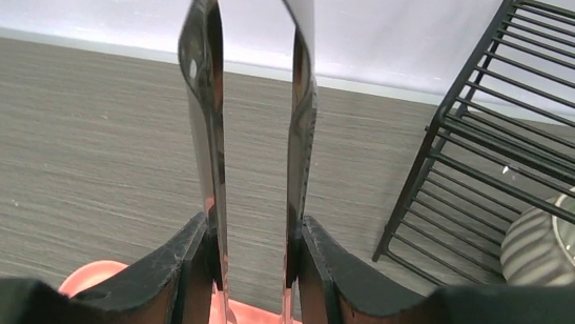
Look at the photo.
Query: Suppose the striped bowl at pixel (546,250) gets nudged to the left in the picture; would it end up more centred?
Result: yes
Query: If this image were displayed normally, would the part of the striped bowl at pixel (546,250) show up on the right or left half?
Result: right
